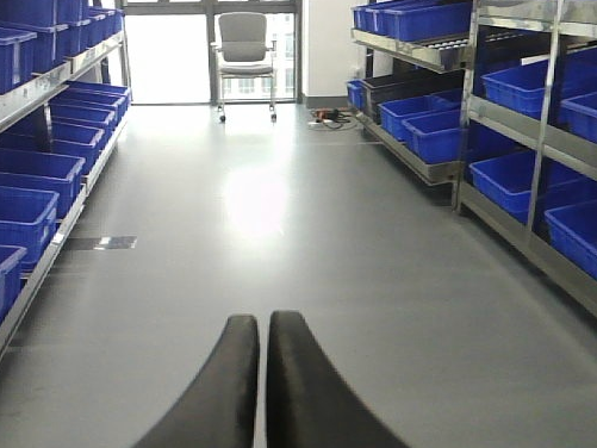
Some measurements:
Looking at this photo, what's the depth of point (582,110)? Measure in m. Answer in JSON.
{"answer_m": 1.844}
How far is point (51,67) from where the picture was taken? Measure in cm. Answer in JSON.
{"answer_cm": 214.9}
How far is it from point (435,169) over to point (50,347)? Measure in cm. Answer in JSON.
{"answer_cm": 193.6}
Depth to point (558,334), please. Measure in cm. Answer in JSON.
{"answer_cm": 189.4}
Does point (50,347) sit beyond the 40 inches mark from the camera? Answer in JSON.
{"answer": true}
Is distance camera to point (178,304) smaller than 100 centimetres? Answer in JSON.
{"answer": false}
